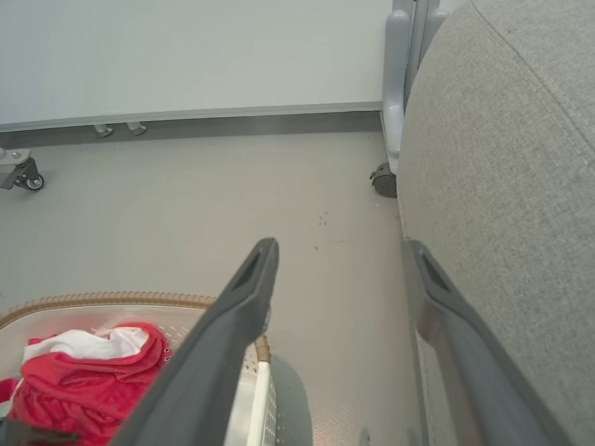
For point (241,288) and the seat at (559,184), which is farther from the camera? the seat at (559,184)
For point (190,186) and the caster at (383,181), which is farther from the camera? point (190,186)
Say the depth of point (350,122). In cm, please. 71.1 cm
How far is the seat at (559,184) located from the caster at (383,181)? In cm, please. 42.0 cm
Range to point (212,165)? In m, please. 0.676 m
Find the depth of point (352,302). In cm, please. 43.7 cm
